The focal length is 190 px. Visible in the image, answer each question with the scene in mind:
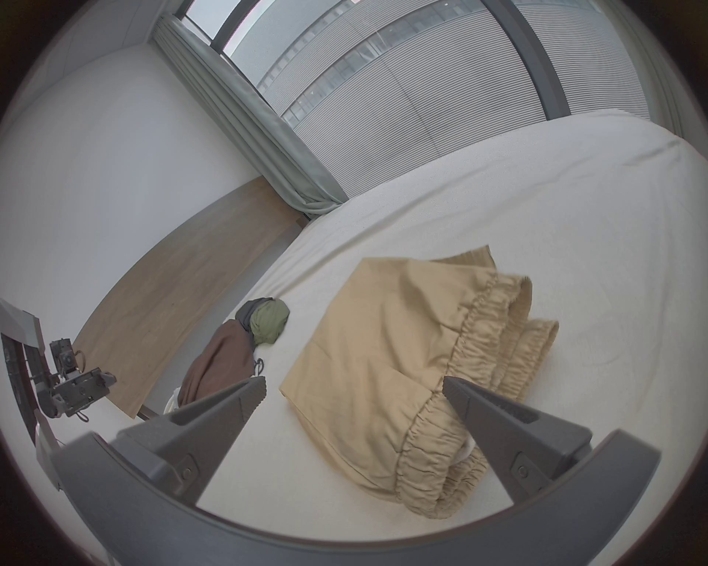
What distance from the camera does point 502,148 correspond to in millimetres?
428

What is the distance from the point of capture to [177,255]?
0.678 m

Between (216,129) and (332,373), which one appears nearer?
(332,373)

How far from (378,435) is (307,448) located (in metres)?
0.113

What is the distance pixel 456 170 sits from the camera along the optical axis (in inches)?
19.36

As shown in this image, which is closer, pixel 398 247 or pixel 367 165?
pixel 398 247

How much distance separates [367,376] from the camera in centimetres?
14.8

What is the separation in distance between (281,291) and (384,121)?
40.19 inches

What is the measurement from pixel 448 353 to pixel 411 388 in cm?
3.3

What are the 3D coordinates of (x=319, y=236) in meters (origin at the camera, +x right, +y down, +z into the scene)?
(-0.148, -0.209, 0.811)

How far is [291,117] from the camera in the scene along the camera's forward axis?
0.944 m

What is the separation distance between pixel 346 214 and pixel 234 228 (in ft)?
2.016

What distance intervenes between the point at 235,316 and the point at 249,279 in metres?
0.485

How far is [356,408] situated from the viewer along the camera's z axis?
132mm

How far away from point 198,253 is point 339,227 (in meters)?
0.687

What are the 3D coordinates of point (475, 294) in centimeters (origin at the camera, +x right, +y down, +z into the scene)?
(8.8, 0.8, 12.3)

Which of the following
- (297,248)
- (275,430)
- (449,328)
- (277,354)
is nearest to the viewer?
(449,328)

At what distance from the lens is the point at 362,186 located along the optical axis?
112.4 cm

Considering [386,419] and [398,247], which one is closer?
[386,419]

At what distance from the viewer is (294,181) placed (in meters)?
1.052

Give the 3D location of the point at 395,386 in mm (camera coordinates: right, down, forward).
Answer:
(29, 70, 120)

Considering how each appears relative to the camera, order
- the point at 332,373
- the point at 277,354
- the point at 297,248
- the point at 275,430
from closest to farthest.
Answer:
the point at 332,373
the point at 275,430
the point at 277,354
the point at 297,248

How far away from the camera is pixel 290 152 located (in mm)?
943
